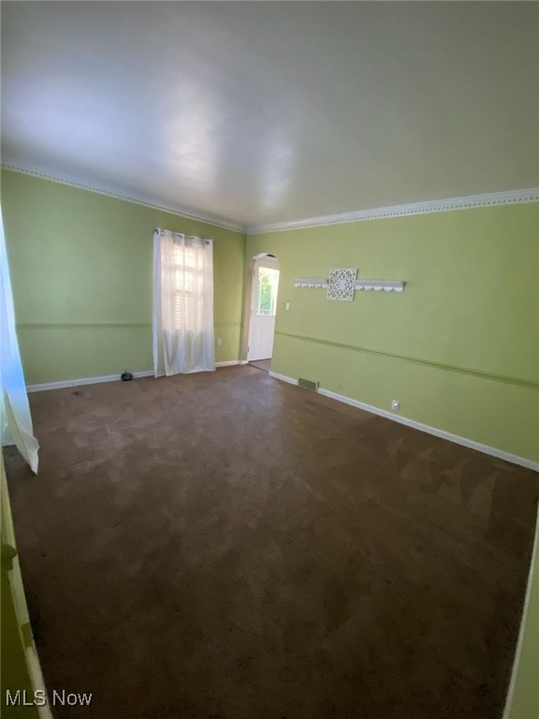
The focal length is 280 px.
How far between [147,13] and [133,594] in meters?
2.53

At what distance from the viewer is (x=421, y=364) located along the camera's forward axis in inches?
125

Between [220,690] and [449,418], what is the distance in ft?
9.80

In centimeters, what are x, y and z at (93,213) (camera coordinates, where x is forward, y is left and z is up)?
(342, 217, 179)

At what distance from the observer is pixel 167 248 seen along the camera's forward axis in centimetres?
398

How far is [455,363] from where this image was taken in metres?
2.93

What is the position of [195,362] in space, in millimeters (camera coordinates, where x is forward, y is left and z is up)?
(4730, 1266, -56)

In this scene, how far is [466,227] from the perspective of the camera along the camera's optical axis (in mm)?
2766

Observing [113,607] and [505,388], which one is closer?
[113,607]

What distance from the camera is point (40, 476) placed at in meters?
1.98

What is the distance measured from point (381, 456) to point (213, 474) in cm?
157

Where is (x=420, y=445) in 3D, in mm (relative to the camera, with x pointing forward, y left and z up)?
(2896, -1574, -892)

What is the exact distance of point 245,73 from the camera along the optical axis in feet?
4.64

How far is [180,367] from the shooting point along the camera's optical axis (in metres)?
4.54

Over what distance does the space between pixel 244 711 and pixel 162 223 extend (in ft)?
15.1

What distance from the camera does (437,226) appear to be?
2943 millimetres

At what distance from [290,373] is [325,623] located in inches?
138

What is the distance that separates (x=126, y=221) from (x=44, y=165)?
0.91m

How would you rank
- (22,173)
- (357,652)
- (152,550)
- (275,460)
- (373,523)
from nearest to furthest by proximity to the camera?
1. (357,652)
2. (152,550)
3. (373,523)
4. (275,460)
5. (22,173)

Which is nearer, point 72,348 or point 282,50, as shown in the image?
point 282,50

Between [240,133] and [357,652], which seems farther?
[240,133]

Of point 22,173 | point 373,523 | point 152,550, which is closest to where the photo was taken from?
point 152,550

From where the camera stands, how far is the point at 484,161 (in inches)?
81.2
